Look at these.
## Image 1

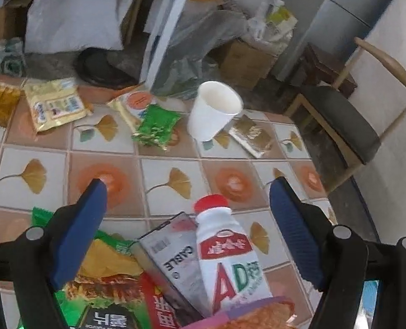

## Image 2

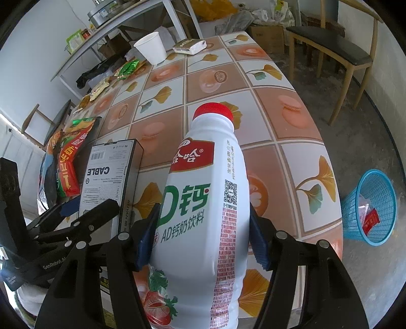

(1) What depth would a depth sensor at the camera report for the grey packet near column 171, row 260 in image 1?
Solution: approx. 25.7 cm
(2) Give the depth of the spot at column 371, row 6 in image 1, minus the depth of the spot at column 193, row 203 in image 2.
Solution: 122.1 cm
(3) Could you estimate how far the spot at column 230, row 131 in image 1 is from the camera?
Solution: approx. 46.5 cm
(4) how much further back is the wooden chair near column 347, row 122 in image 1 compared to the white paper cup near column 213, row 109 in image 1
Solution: approx. 56.4 cm
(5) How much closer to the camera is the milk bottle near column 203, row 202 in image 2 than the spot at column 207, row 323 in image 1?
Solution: 10.3 cm
